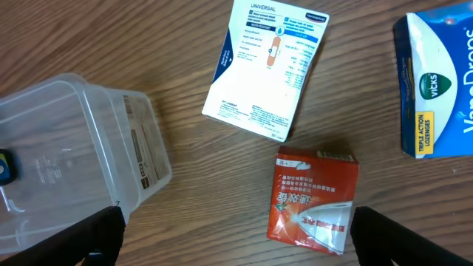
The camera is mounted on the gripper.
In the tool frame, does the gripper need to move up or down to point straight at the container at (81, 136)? Down
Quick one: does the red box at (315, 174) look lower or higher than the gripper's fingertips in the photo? Higher
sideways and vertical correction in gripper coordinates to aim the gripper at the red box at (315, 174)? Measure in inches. Right 2.8in / down 2.0in
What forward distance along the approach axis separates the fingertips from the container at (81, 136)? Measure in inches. 8.3in
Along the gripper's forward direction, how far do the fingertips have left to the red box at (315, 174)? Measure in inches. 4.2in
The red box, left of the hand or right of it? Right
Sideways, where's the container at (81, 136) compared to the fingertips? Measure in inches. Left 8.0in
